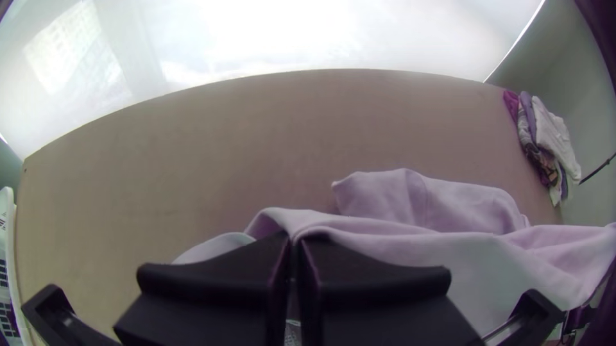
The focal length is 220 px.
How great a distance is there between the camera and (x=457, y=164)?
23.2cm

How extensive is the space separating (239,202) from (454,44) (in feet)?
2.30

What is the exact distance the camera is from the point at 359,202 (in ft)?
0.49

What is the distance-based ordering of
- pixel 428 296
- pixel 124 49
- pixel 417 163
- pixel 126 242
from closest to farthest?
pixel 428 296, pixel 126 242, pixel 417 163, pixel 124 49

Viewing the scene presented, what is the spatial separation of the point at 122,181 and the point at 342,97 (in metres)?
0.26

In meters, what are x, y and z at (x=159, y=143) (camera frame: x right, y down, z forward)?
(-0.135, -0.034, 0.194)

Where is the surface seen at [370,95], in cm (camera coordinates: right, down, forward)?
(9.8, -10.3, 25.4)

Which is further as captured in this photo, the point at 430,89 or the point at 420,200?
the point at 430,89

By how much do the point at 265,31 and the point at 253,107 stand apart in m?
0.23

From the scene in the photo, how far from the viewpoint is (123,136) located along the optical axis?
0.628 feet

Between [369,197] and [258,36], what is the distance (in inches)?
14.20

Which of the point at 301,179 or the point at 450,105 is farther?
the point at 450,105

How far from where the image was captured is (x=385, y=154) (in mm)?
220

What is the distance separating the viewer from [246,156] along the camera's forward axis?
0.654 ft

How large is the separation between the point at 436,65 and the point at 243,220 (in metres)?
0.60

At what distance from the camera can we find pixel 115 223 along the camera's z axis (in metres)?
0.16

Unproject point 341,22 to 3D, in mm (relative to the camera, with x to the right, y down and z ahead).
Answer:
(99, -312, 358)

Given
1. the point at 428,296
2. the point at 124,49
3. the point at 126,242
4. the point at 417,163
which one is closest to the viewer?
the point at 428,296

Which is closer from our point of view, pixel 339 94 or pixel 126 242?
pixel 126 242

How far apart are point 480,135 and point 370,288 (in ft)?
1.28

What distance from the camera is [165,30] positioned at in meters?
0.28

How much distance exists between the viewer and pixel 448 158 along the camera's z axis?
23.3cm

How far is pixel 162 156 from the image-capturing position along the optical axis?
18.8 centimetres
